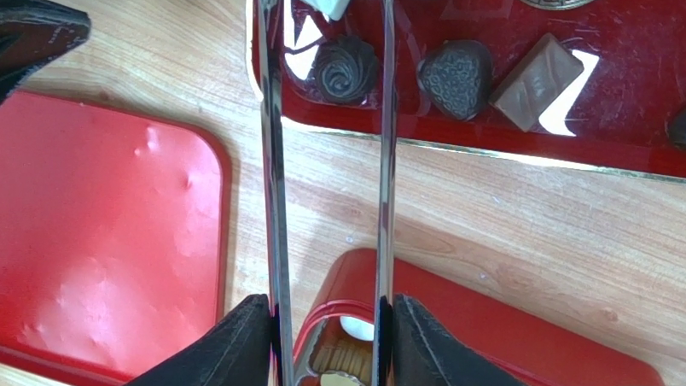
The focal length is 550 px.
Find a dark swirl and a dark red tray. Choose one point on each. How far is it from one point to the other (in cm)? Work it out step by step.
Dark swirl: pixel (345, 64), depth ≈ 22.9 cm
Dark red tray: pixel (683, 38), depth ≈ 21.3 cm
Offset in the image plane ≈ 13.1 cm
Depth offset = 22.9 − 21.3 = 1.6 cm
Distance = √(offset in the image plane² + depth offset²) = √(13.1² + 1.6²) = 13.2 cm
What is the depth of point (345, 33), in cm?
24.0
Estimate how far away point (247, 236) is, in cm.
29.6
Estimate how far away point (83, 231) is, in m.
0.318
